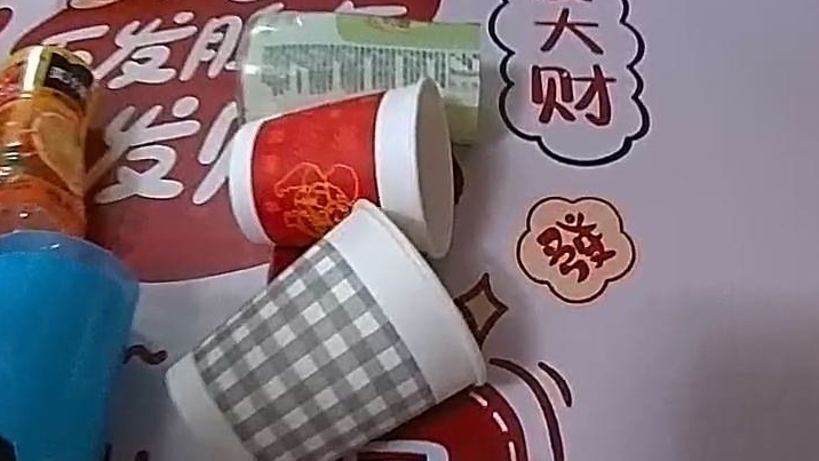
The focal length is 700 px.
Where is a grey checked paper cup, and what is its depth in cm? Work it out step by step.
Location: (357, 340)
Edge pixels: (184, 419), (439, 282)
Size in pixels = √((439 − 184)² + (419 − 282)²) = 289 px
Actual size ≈ 8.5 cm
Depth = focal length × actual size ÷ size in pixels = 700 × 8.5 ÷ 289 = 20.6 cm
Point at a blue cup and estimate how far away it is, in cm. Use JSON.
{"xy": [45, 324], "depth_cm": 21.1}
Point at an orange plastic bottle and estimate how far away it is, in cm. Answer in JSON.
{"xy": [26, 180], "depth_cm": 25.1}
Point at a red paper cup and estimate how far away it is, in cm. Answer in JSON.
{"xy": [312, 165], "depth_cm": 24.7}
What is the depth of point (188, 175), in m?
0.324
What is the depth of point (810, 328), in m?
0.261
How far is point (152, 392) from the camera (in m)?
0.256
